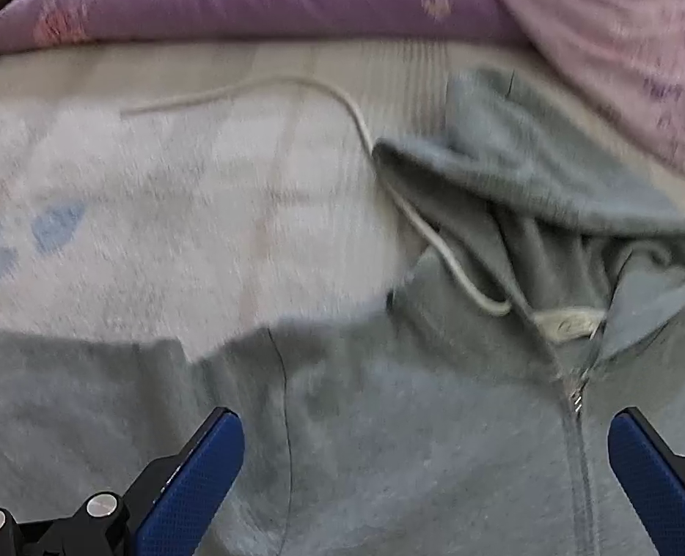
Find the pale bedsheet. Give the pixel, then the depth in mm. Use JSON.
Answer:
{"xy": [94, 220], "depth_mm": 342}

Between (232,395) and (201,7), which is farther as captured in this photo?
(201,7)

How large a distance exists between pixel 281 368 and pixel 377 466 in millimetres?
84

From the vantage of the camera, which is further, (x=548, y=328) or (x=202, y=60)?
(x=202, y=60)

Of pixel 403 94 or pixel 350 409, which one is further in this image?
pixel 403 94

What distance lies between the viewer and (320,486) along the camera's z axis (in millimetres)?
245

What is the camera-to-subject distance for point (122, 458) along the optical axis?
25.1 cm

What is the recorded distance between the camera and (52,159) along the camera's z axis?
37.8 cm

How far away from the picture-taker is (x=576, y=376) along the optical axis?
271mm

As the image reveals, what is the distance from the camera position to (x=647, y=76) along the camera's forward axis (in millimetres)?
386

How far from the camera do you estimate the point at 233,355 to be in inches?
11.21

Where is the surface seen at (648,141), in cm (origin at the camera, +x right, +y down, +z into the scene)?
(32.3, -15.2, 38.9)

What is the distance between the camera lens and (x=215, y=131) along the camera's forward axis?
0.389 metres

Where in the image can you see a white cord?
[361,125]

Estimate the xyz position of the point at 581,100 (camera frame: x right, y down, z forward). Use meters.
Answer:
(0.258, -0.202, 0.424)

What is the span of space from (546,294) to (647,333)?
3.41 inches

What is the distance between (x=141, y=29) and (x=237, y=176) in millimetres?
291

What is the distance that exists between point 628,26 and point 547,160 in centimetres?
24.9

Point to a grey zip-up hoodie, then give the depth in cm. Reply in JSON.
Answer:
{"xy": [425, 469], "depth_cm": 24.7}

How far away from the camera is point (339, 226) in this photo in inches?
13.17
